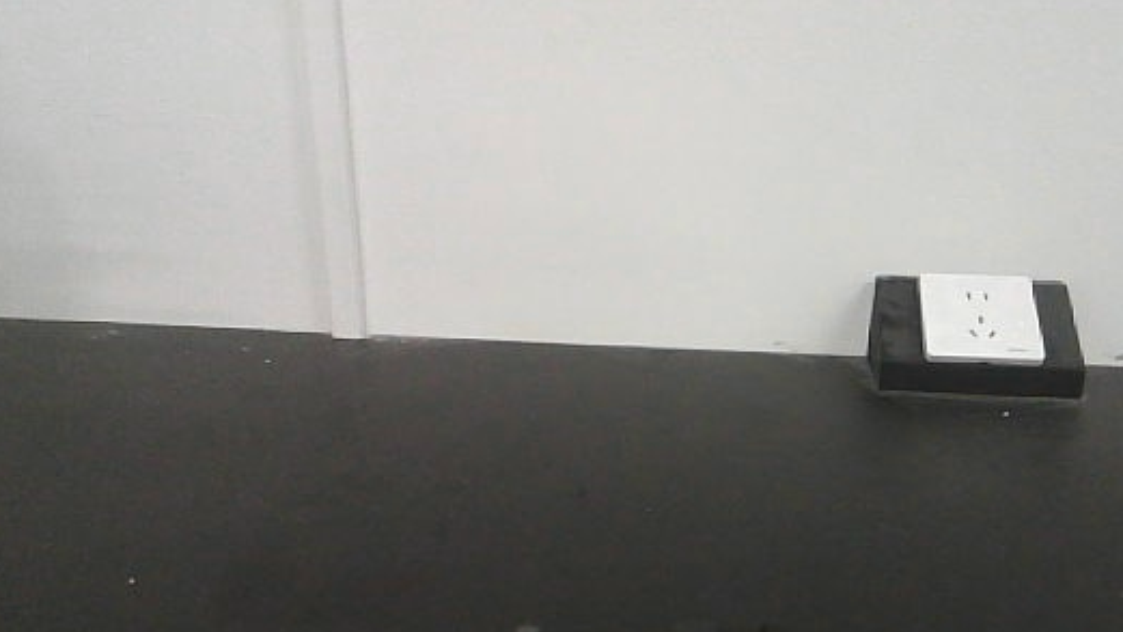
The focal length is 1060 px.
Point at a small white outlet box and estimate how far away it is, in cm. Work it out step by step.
Pixel: (975, 316)
Edge pixels: (921, 319), (1037, 319)
Size in the image = 1037 - 921 = 116 px
Physical size ≈ 8.5 cm
Distance = focal length * physical size / size in the image = 1060 * 8.5 / 116 = 77.7 cm
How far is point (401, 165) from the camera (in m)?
0.811
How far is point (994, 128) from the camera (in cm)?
78.5
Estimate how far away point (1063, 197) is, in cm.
80.4
